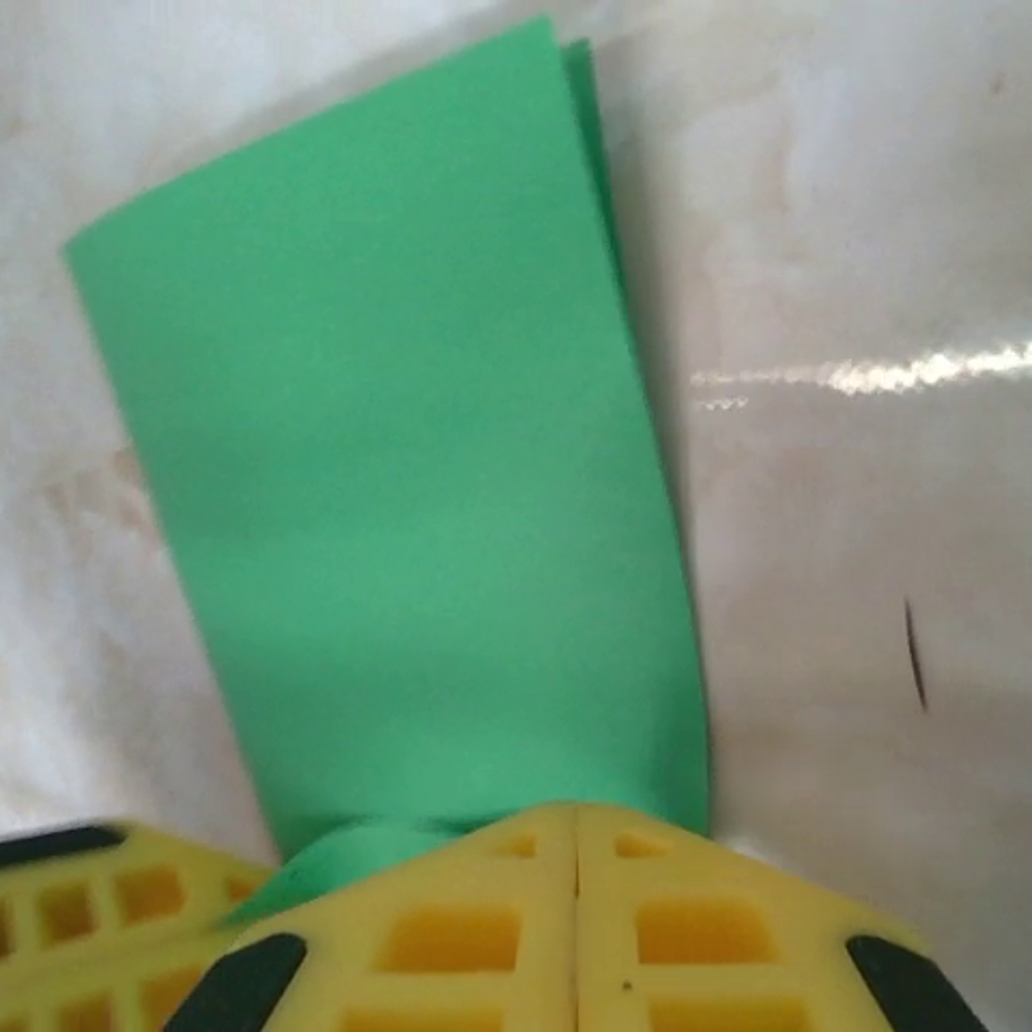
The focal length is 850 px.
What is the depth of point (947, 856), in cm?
8.3
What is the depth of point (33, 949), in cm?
12.0
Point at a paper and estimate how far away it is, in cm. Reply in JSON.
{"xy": [364, 332], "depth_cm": 10.7}
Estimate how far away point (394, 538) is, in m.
0.114
